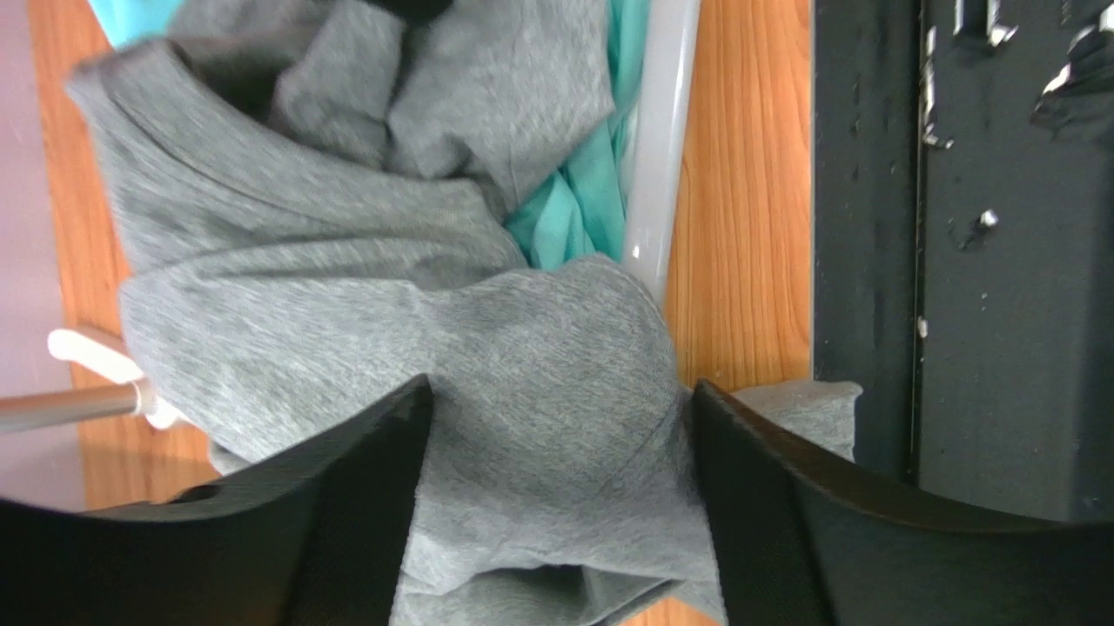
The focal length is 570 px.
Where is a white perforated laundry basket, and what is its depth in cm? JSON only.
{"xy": [674, 53], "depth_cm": 14.9}
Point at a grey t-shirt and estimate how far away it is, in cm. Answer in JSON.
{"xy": [331, 140], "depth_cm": 15.6}
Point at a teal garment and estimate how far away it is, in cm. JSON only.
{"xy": [567, 224], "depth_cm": 18.6}
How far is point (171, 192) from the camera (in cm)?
15.1
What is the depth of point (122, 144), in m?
0.149
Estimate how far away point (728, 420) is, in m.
0.116
